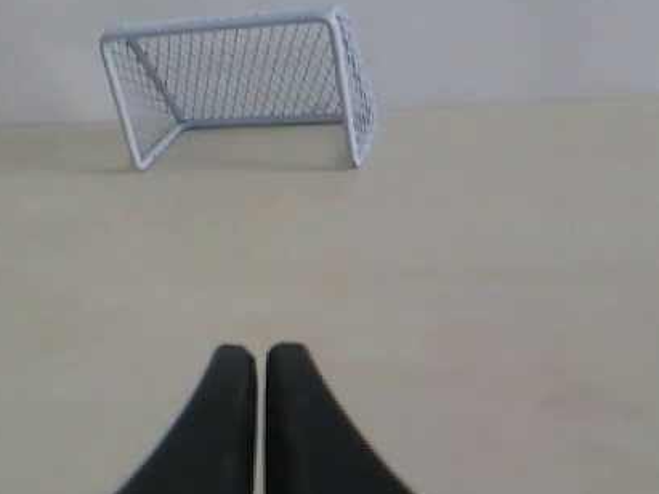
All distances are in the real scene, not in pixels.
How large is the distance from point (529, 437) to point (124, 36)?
42.3cm

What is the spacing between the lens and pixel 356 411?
1.336 feet

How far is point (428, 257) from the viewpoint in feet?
1.67

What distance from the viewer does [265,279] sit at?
515 mm

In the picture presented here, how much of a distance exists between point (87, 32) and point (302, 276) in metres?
0.39

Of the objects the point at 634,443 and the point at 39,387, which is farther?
the point at 39,387

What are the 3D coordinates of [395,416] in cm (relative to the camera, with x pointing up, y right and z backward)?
(-8.3, 3.2, -40.1)

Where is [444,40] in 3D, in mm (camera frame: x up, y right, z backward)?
(172, 96, -660)

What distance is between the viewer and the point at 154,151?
0.70m

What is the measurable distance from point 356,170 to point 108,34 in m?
0.23

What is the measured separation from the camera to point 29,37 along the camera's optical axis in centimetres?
76.0

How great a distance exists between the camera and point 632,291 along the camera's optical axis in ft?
1.49

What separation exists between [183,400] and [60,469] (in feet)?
0.23

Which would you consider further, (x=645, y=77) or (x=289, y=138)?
(x=289, y=138)

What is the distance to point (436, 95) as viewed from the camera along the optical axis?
69.0cm

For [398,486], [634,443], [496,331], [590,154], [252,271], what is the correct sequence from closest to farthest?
1. [398,486]
2. [634,443]
3. [496,331]
4. [252,271]
5. [590,154]

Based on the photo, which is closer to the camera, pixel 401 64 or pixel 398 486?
pixel 398 486

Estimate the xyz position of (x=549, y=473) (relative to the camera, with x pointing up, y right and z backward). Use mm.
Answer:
(-97, 94, -361)

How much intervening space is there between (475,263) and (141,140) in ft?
1.13

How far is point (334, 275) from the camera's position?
50.9 centimetres

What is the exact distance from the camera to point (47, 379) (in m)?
0.47

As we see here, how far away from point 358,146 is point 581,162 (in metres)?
0.16

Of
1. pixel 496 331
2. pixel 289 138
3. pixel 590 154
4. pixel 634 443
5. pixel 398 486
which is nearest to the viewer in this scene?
pixel 398 486
